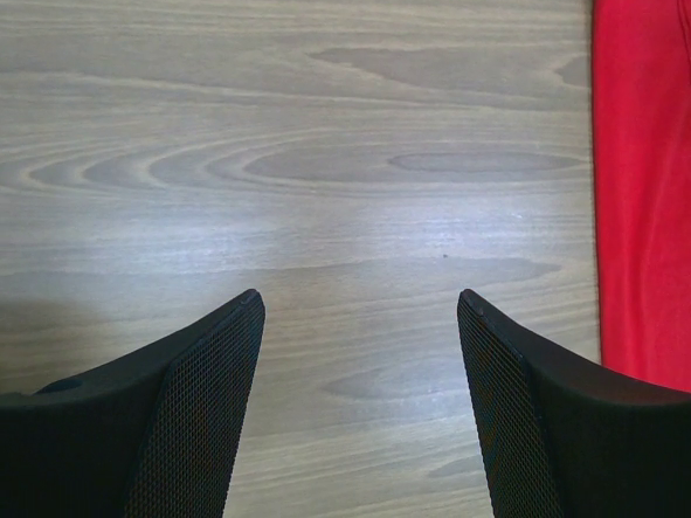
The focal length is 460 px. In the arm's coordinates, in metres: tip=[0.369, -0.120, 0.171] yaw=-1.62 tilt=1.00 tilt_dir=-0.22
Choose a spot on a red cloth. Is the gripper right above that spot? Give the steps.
Red cloth: pixel (671, 14)
Spot straight below the gripper: (308, 296)
Offset right in the image ≈ 0.297 m
Offset up in the image ≈ 0.230 m
Image right, in the arm's axes = (cos(yaw), sin(yaw)) = (cos(-1.62), sin(-1.62)) = (-0.049, -0.999)
Image up, in the arm's axes = (-sin(yaw), cos(yaw)) = (0.999, -0.049)
Move = offset right × image right + offset up × image up = 0.297 × (-0.049, -0.999) + 0.230 × (0.999, -0.049) = (0.215, -0.308) m
New position = tip + move = (0.369, -0.120) + (0.215, -0.308) = (0.584, -0.428) m
Length of the move = √(0.215² + (-0.308)²) = 0.376 m
Lined up (within 0.02 m)? 0.376 ≥ 0.02, so no
